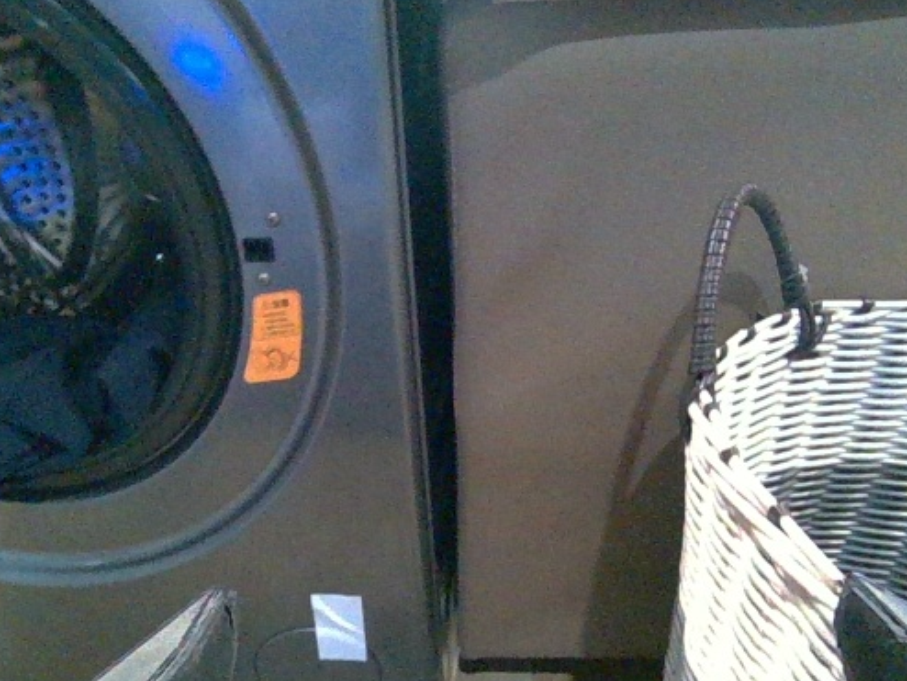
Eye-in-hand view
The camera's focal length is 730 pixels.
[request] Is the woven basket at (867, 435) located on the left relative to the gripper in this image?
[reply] no
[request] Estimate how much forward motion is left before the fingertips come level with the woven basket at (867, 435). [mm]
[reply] 301 mm
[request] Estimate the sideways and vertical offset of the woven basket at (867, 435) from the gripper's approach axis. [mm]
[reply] 236 mm right / 149 mm down
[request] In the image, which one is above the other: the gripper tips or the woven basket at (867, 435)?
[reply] the woven basket at (867, 435)
